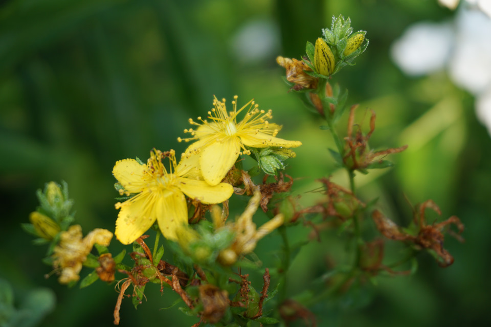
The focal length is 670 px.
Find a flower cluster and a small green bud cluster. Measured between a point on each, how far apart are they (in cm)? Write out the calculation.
Flower cluster: pixel (192, 170), depth ≈ 12.8 cm
Small green bud cluster: pixel (336, 47), depth ≈ 12.1 cm
Gap in the image plane ≈ 3.5 cm
Depth gap = 12.8 − 12.1 = 0.7 cm
Distance = √(gap in the image plane² + depth gap²) = √(3.5² + 0.7²) = 3.6 cm
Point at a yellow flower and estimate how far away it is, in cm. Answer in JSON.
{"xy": [230, 137], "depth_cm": 13.2}
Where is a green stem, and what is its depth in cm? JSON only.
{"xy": [285, 262], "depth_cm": 12.9}
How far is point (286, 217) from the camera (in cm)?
12.5
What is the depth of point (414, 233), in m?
0.133
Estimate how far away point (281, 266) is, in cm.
13.0
